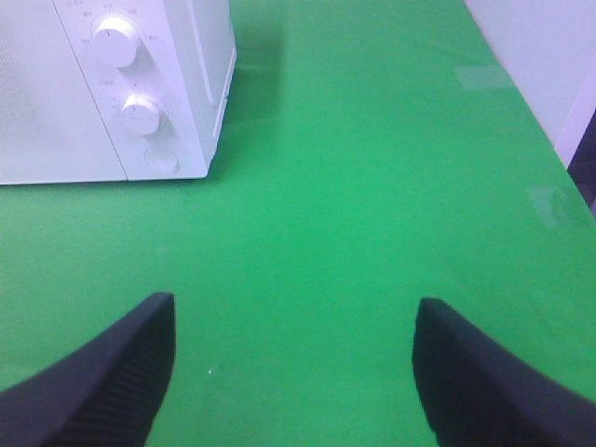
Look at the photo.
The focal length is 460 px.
Operator: vertical offset of the microwave @ (112,83) from the tool axis in the tool frame in inches?
Robot: up 0.9
Operator: How far is the microwave @ (112,83) from me, looking through this camera in inches?
Robot: 17.3
Operator: Is the target, the microwave @ (112,83), left or right of where the fingers are?
Robot: left
